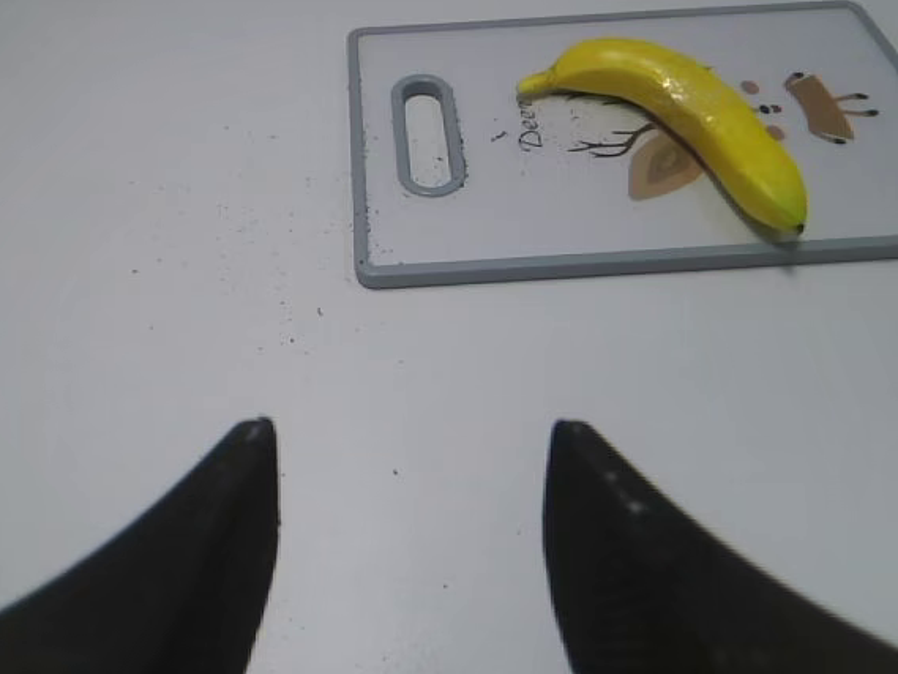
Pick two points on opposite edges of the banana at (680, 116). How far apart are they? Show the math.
Actual size ~ 16.3 cm
Edges: (561, 54), (802, 180)
Size in pixels = sqrt((802 - 561)**2 + (180 - 54)**2) = 272 px
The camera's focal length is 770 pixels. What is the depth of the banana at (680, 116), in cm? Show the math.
Depth = focal length * actual size / size in pixels = 770 * 16.3 / 272 = 46.1 cm
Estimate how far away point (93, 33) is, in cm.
58.5
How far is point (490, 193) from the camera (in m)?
0.455
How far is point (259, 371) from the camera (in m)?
0.390
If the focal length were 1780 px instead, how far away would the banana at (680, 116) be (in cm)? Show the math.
Depth = focal length * actual size / size in pixels = 1780 * 16.3 / 272 = 106.7 cm
